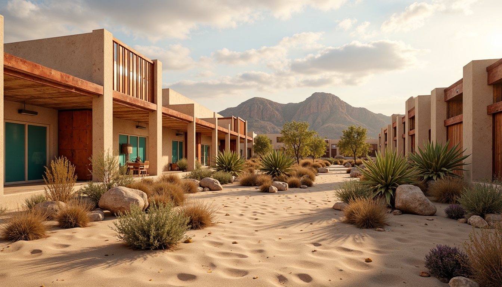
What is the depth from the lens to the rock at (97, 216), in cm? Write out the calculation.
Opposite edges: (88, 215), (104, 215)
Real size across the view ≈ 34.4 cm
Size in pixels = 104 - 88 = 16 px
Focal length ≈ 290 px
Depth = focal length · real size / size in pixels = 290 · 34.4 / 16 = 623.5 cm
